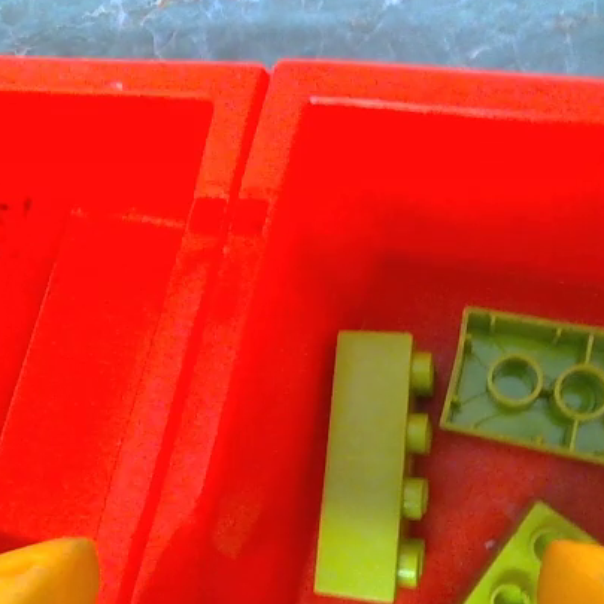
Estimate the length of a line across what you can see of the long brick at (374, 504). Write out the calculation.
Physical size: about 6.2 cm
Edge pixels: (367, 598), (387, 333)
Apparent size = sqrt((387 - 367)^2 + (598 - 333)^2) = 266 px
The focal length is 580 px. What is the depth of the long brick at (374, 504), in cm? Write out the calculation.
Depth = focal length * physical size / apparent size = 580 * 6.2 / 266 = 13.5 cm
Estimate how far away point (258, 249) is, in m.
0.109
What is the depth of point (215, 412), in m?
0.104
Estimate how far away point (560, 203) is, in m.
0.121
